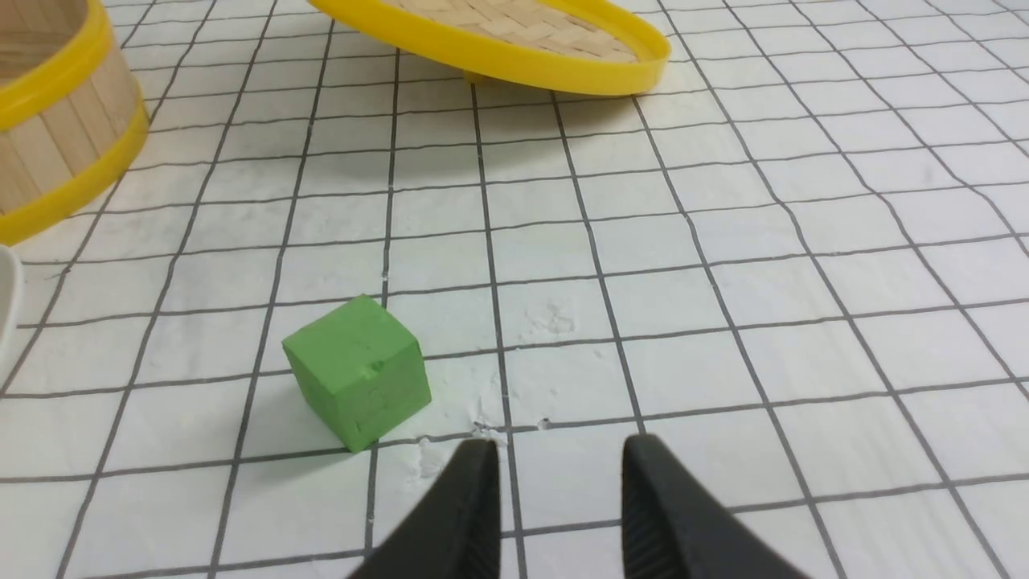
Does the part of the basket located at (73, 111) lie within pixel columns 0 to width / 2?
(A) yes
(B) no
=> (A) yes
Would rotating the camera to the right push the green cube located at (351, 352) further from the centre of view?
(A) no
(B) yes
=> (B) yes
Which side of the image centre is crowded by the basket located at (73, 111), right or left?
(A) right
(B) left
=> (B) left
